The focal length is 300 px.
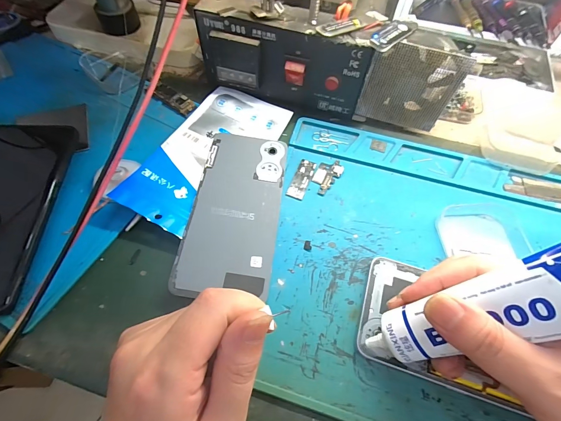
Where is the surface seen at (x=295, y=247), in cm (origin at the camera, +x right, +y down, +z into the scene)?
(1.2, 3.0, 24.3)

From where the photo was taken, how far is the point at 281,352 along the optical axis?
0.670 ft

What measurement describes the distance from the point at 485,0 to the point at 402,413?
1.763 ft

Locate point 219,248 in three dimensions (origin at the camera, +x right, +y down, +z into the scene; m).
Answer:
(-0.048, 0.030, 0.234)

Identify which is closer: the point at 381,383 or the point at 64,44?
the point at 381,383

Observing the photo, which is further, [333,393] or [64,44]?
[64,44]

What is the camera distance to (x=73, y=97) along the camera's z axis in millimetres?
311

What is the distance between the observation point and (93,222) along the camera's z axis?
0.792ft

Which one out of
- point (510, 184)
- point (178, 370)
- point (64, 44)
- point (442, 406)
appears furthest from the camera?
point (64, 44)

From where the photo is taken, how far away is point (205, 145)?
283 mm

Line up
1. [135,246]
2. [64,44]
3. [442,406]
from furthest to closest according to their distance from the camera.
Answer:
[64,44]
[135,246]
[442,406]

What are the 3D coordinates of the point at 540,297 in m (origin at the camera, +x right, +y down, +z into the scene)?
(0.121, 0.040, 0.138)

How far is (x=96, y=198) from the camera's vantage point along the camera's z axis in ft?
0.70

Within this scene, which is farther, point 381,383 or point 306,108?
point 306,108

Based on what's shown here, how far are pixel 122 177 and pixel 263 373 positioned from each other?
0.639 ft

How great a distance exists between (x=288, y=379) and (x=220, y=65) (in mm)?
279

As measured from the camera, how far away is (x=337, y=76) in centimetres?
27.2

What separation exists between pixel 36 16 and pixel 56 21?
5.8 centimetres

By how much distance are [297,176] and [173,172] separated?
0.367 ft

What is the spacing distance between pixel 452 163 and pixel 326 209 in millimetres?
137

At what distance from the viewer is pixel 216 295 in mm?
145

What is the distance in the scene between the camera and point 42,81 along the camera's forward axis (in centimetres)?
31.9

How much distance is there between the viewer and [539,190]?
27.8 cm
